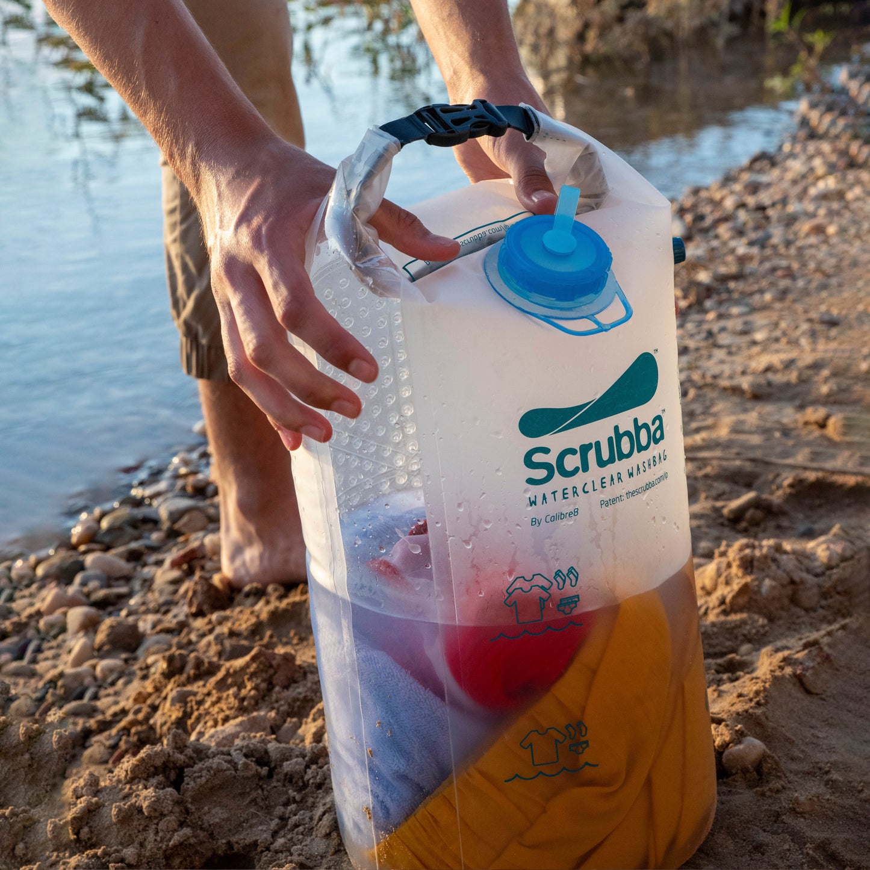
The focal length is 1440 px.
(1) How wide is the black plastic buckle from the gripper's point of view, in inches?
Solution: 1.1
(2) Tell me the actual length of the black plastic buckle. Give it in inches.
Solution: 4.5
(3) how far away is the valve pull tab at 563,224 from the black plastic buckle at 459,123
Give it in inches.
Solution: 4.3
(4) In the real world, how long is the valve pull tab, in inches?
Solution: 2.1
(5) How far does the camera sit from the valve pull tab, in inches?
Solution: 43.1
